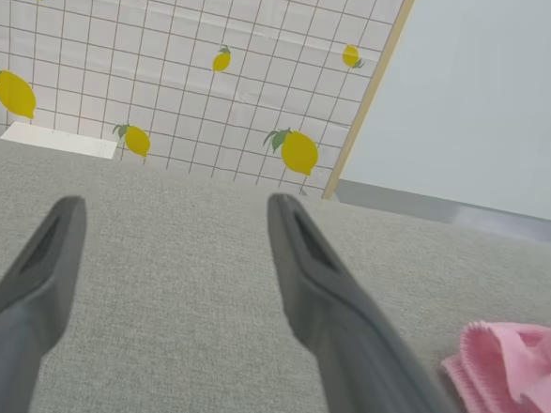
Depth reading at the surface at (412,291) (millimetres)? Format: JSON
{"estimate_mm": 369}
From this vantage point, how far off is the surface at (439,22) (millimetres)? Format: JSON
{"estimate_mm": 1026}
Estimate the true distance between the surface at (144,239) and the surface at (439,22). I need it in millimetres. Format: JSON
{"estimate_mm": 927}
